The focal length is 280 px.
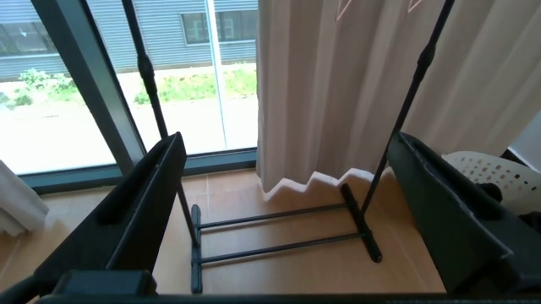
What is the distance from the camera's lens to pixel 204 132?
1.43 m

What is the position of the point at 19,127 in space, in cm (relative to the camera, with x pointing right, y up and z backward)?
(-110.6, 10.5, -122.5)

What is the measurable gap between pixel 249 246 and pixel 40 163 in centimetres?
112.8

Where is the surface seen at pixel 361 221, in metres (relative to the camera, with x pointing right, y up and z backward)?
(0.437, -0.325, -1.279)

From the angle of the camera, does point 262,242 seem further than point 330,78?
Yes

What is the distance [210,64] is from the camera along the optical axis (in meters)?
1.19

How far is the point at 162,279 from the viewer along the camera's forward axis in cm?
111.7

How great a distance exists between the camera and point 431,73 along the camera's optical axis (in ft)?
3.60

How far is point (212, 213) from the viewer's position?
135.9cm

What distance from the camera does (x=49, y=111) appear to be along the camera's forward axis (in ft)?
3.94

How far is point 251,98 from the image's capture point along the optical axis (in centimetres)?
133.8

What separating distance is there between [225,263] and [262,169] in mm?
438

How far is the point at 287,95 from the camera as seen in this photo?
1.08 meters

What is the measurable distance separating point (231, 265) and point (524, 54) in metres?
1.47

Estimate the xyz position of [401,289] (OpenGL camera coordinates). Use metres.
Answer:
(0.530, -0.546, -1.083)

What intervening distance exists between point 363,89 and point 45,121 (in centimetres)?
137.9

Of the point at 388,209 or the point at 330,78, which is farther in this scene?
the point at 388,209

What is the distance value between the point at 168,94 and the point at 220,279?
2.734 ft

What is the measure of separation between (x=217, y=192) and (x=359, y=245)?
74.2 centimetres

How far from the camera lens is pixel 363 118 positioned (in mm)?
1183

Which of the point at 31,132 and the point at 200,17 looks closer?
the point at 200,17
